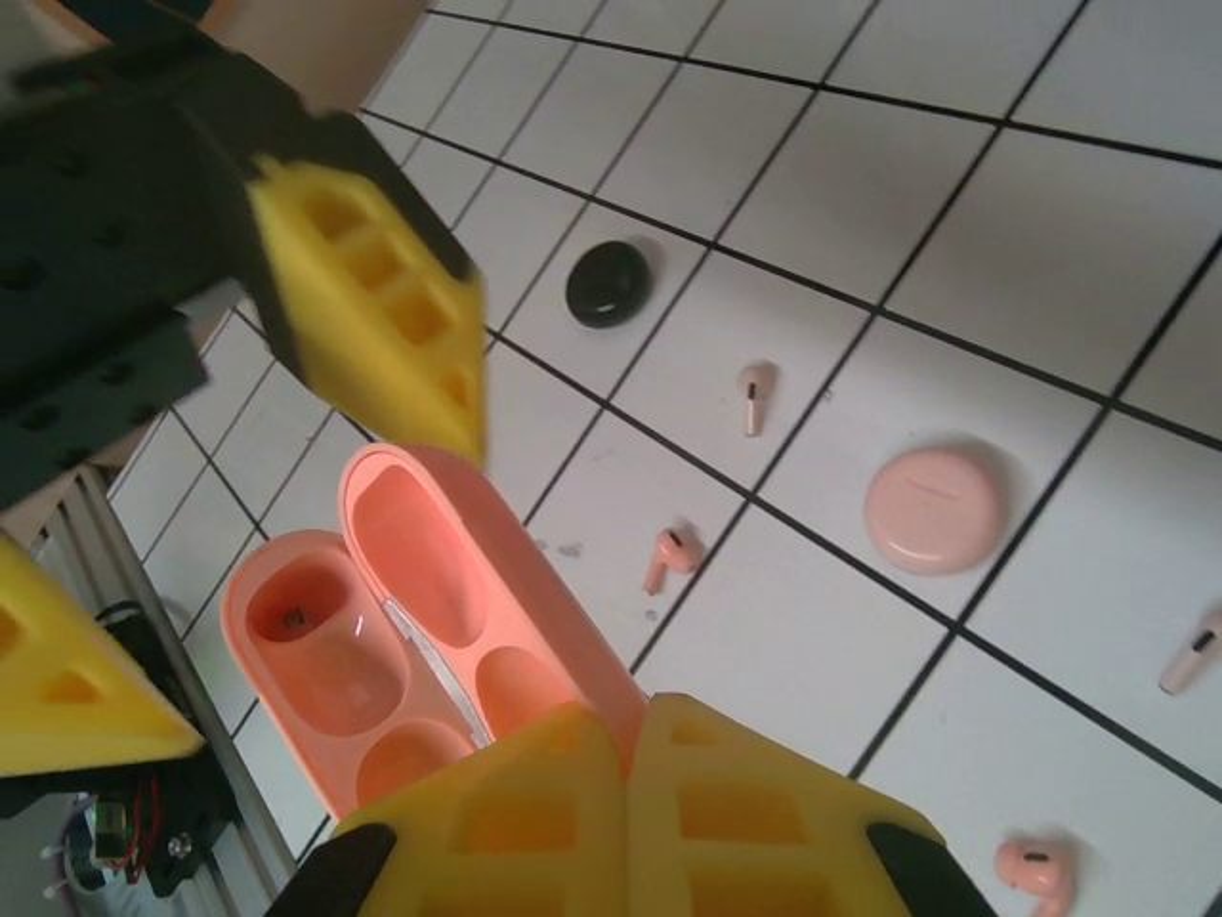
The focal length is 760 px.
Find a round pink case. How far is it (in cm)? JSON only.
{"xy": [936, 505], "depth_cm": 27.6}
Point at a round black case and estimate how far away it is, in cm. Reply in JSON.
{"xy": [608, 285], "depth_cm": 39.9}
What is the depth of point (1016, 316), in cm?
30.2
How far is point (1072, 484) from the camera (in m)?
0.273
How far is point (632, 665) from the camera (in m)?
0.340
